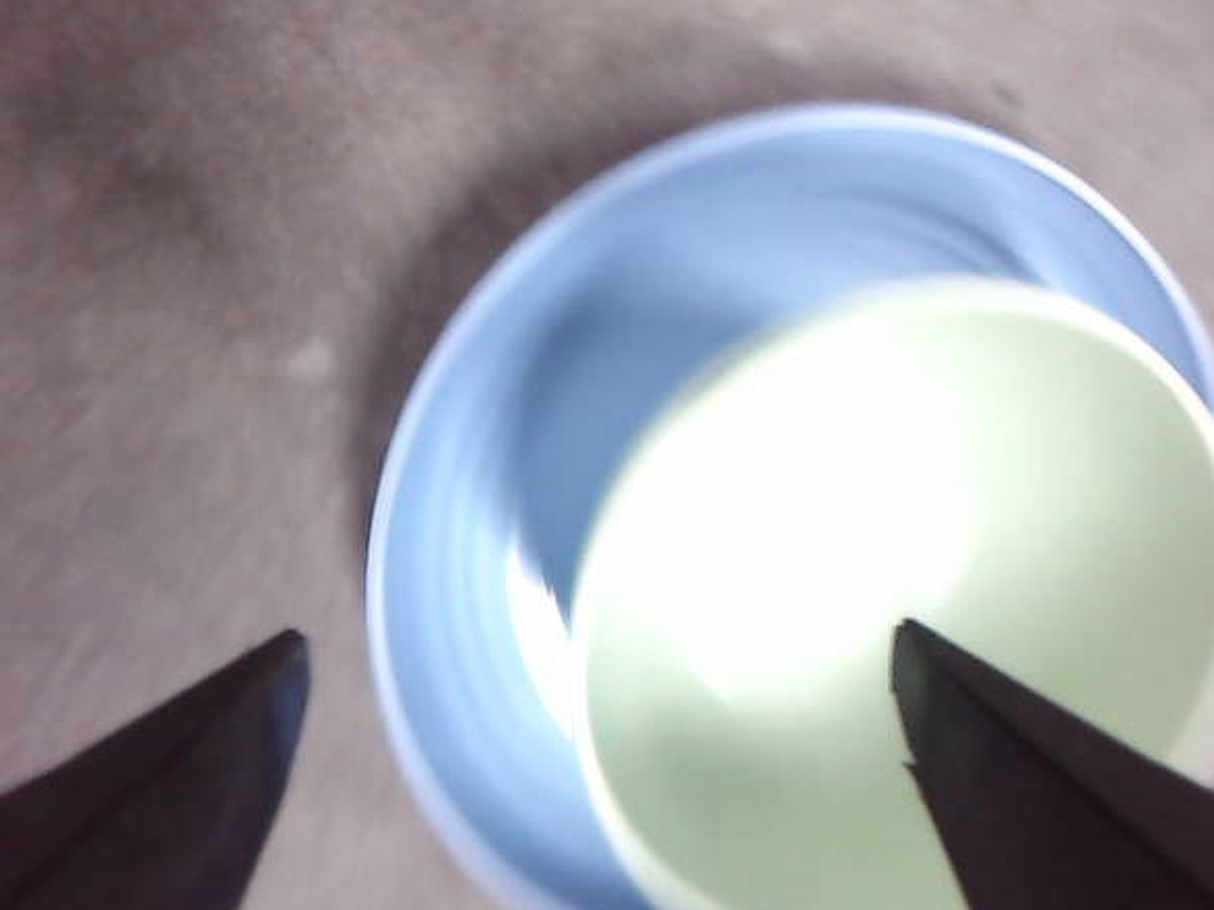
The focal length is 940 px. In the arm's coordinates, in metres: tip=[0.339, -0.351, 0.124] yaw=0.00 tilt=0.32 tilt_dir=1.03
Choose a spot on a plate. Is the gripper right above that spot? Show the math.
Plate: at (529, 405)
Spot straight below the gripper: (543, 522)
Offset right in the picture ~ -0.003 m
Offset up in the picture ~ 0.027 m
Picture right, in the arm's axes = (cos(yaw), sin(yaw)) = (cos(0.00), sin(0.00)) = (1.000, 0.000)
Picture up, in the arm's axes = (-sin(yaw), cos(yaw)) = (0.000, 1.000)
Move = offset right * picture right + offset up * picture up = -0.003 * (1.000, 0.000) + 0.027 * (0.000, 1.000) = (-0.003, 0.027) m
New position = tip + move = (0.339, -0.351) + (-0.003, 0.027) = (0.336, -0.324) m
Distance to move = sqrt((-0.003)**2 + 0.027**2) = 0.027 m
Lined up (within 0.02 m)? 0.027 >= 0.02, so no
